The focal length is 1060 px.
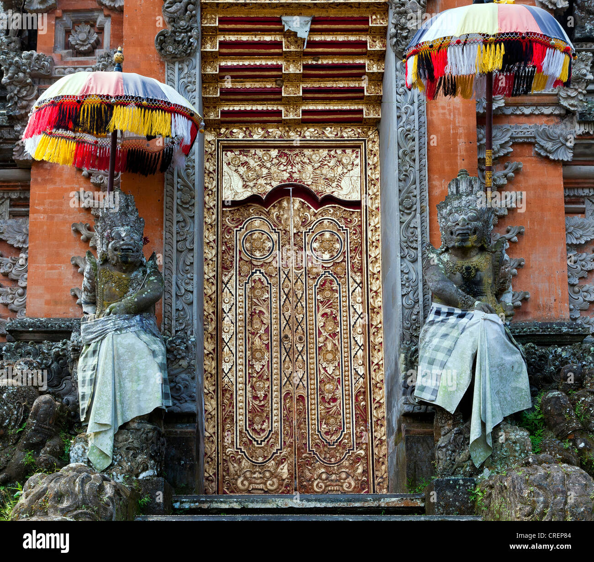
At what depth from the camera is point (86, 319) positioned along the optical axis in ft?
34.7

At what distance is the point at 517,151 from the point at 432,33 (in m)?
2.40

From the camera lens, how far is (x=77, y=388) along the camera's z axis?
10.7 metres

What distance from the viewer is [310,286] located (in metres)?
12.7

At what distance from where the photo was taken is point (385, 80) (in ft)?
41.3

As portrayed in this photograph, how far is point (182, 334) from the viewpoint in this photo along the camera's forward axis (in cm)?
1144

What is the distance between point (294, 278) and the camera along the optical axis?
12695 mm

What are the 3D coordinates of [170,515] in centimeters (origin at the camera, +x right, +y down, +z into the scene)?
(-113, 209, 945)

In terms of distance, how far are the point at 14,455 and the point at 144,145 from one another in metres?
3.70

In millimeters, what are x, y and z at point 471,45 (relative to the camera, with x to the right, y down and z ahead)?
(1747, -2358, 10586)

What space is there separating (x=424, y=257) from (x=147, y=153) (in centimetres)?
327

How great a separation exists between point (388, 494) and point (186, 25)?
5.80 metres

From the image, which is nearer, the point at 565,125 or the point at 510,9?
the point at 510,9

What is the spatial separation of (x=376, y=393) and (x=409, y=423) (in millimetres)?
1115

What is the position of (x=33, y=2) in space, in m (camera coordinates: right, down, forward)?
(-3.20, -3.37, 12.83)

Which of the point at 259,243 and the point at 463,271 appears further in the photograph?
the point at 259,243

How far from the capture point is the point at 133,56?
40.3ft

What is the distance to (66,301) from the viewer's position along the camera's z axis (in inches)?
466

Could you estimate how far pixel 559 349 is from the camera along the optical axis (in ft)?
37.5
